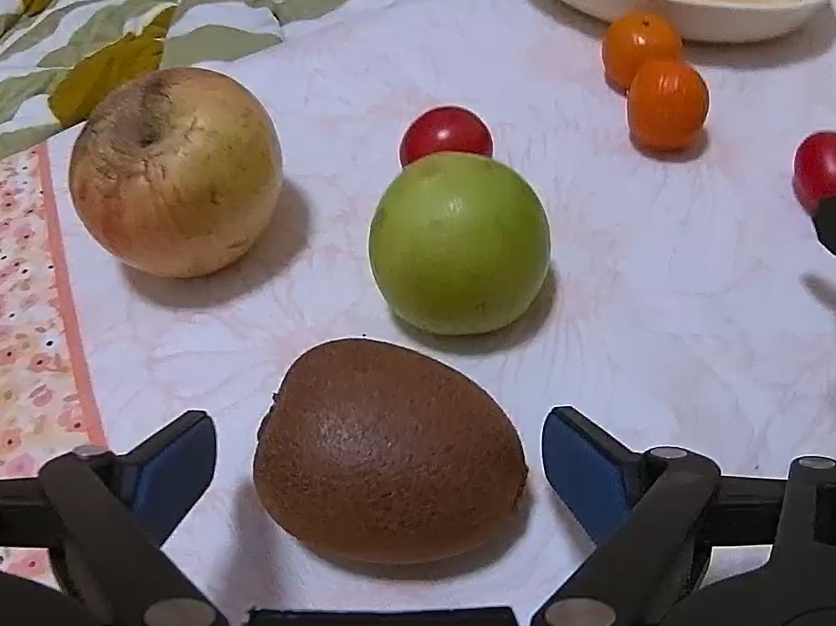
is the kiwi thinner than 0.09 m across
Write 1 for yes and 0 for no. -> 1
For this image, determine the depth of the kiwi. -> Approx. 0.141 m.
